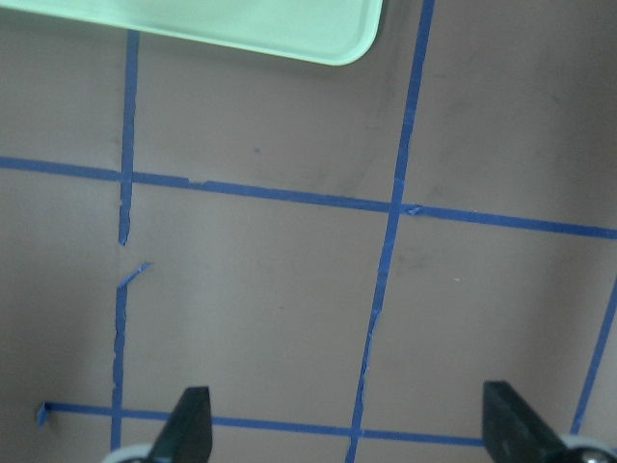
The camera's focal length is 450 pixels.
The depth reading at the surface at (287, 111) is 15.3 in.
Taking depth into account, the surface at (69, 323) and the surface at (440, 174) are 14.7 in apart.
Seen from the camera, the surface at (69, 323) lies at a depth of 16.6 in.
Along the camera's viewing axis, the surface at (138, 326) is 16.8 in out.
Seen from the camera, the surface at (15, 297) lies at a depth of 16.3 in.
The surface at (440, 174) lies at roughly 16.0 in from the camera.
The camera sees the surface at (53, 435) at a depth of 17.7 in.
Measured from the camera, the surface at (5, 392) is 17.1 in away.
